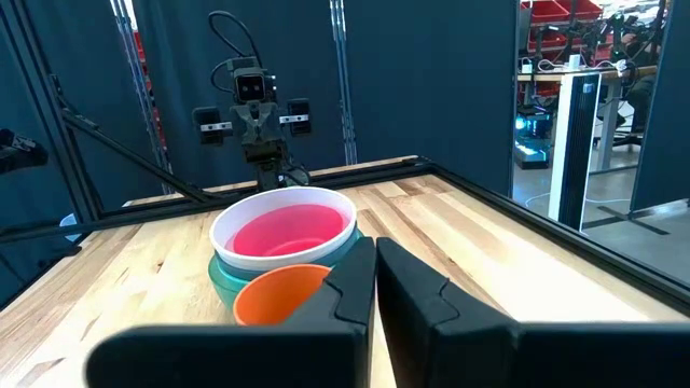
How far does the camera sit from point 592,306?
0.344m

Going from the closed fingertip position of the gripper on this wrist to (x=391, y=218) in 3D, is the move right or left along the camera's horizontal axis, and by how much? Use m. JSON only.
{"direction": "right", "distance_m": 0.071}

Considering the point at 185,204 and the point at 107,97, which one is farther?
the point at 107,97

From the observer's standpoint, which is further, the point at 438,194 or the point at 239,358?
the point at 438,194

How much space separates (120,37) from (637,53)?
3373 millimetres

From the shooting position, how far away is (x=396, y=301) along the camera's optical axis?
0.079 meters

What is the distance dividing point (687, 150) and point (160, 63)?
2868mm

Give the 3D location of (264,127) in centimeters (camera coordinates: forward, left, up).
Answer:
(53.1, 12.1, 10.0)

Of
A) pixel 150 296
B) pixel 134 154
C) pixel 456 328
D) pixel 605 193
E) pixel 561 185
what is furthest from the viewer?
pixel 605 193

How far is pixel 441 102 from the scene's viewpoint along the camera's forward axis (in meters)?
1.627

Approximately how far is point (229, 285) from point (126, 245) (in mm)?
373

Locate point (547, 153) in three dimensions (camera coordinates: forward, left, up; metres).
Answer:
(3.123, -1.822, 0.360)

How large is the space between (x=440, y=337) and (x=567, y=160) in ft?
6.700

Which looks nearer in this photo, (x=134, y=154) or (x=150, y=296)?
(x=150, y=296)

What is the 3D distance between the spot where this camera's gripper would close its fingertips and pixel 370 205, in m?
0.554

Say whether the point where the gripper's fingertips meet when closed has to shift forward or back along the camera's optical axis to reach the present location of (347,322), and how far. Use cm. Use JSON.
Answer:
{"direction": "back", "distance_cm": 5.1}

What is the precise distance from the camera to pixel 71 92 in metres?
1.359

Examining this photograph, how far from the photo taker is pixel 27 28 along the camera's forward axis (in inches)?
22.46

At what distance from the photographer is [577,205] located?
6.012 ft

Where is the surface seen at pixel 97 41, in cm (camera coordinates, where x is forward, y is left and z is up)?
(132.2, 94.2, 58.1)

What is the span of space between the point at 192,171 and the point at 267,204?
3.846 ft

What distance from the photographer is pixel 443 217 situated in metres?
0.581

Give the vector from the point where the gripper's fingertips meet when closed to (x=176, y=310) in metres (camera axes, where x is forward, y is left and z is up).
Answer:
(0.303, 0.209, -0.120)

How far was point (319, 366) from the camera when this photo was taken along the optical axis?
3.4cm

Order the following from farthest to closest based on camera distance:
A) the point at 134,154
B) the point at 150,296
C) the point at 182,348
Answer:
the point at 134,154, the point at 150,296, the point at 182,348

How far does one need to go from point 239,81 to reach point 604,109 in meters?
3.286

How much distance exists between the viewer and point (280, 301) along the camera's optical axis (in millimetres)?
268
